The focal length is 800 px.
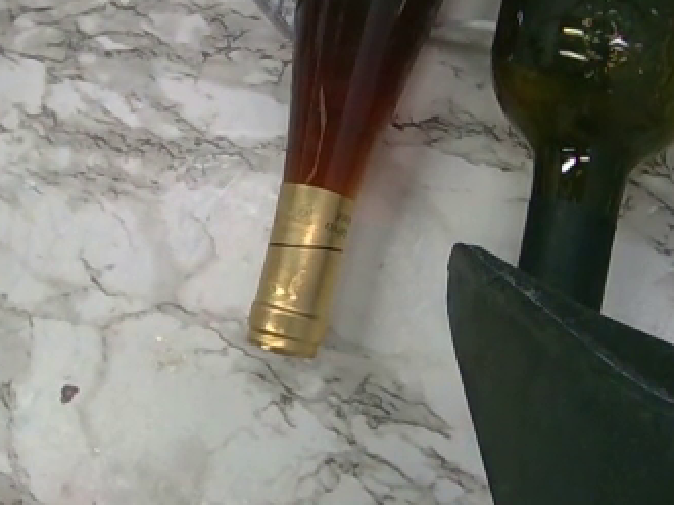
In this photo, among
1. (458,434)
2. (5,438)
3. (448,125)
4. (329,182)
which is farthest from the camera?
(5,438)

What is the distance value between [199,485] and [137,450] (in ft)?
0.106

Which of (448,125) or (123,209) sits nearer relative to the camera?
(448,125)

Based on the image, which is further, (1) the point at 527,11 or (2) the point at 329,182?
(2) the point at 329,182

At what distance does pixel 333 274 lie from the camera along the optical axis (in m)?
0.306

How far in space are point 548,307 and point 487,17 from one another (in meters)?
0.253

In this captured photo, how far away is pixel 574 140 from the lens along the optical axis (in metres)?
0.272

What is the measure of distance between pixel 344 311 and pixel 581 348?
245 mm

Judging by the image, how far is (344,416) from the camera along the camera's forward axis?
13.19 inches

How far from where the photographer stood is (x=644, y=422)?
83 millimetres

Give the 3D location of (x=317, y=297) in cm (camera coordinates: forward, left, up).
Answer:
(30.2, 0.8, -1.6)

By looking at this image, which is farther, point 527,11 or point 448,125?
point 448,125

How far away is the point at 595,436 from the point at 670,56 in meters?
0.199

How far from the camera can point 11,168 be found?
0.394 m

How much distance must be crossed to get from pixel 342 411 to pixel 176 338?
0.080 m

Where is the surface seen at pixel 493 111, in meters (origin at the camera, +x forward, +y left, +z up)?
(0.341, -0.065, 0.060)

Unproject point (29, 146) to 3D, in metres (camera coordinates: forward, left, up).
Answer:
(0.394, 0.158, 0.054)

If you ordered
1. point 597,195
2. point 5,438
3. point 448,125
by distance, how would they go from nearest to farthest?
point 597,195 < point 448,125 < point 5,438

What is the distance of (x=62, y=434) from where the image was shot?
36.3cm

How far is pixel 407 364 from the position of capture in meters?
0.333

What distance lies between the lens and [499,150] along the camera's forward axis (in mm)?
338

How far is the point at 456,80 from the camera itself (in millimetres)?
347

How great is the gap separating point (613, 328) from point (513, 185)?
232mm
